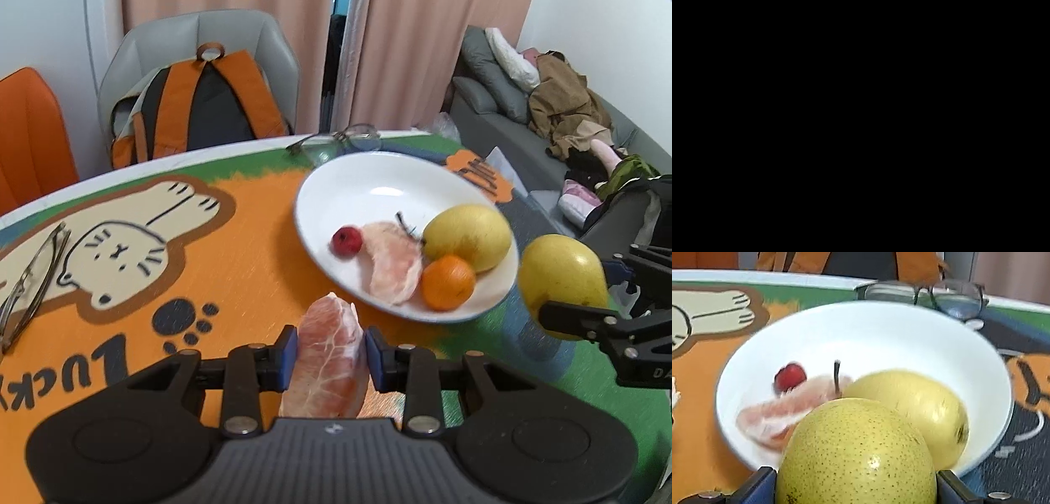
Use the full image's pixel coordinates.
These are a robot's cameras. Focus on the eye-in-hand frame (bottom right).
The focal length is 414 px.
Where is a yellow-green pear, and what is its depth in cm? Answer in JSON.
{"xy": [854, 487], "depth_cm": 11.3}
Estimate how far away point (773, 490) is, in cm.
12.7
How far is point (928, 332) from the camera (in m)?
0.34
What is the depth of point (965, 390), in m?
0.29
